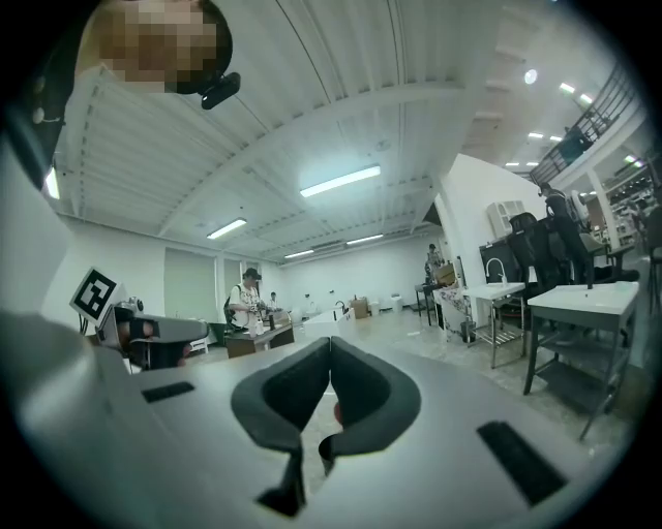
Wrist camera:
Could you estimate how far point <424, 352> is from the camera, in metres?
1.74 metres
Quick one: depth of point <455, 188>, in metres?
1.92 metres
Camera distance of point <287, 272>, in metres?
5.52 metres
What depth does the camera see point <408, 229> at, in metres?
4.74 metres
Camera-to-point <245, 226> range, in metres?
3.40 metres
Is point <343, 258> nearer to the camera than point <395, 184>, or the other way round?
point <395, 184>
